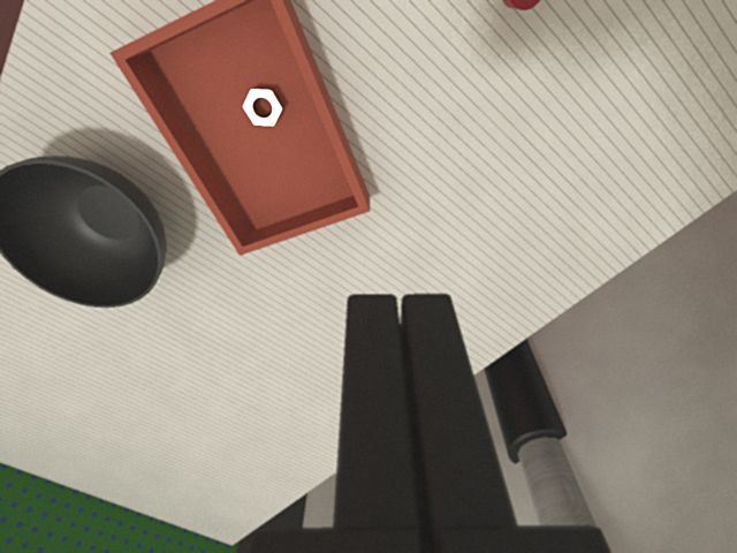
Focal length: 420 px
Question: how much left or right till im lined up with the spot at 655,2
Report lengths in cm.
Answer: 19.8 cm right to line up with the spot at 655,2.

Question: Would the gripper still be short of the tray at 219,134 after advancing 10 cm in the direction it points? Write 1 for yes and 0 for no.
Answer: 1

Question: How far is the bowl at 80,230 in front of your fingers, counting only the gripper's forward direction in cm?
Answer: About 27.3 cm.

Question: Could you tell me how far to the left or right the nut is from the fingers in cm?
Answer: 9.7 cm left or so.

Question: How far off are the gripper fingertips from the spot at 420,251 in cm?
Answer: I estimate 30.5 cm.

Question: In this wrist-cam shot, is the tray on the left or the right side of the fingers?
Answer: Looks like left.

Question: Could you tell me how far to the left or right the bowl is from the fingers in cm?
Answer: 28.3 cm left, more or less.

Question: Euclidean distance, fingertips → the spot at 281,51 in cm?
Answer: I estimate 28.1 cm.

